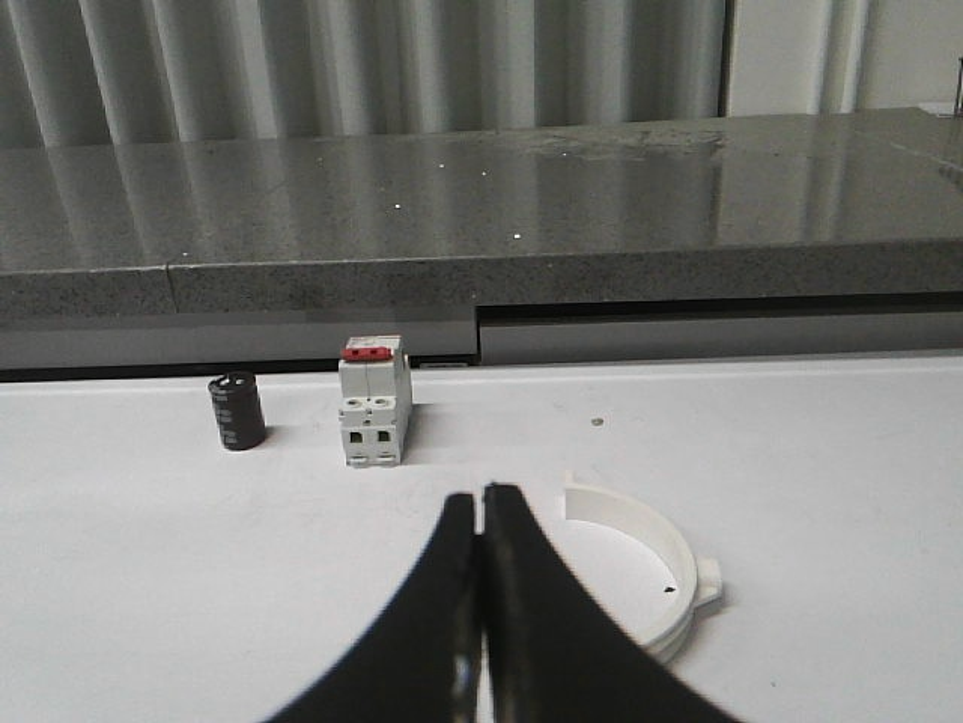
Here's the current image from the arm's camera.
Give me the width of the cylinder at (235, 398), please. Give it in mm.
Best guess: 28 mm.
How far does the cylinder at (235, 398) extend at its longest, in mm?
close to 53 mm
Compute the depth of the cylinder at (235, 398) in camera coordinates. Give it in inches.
It's 19.1 in away.
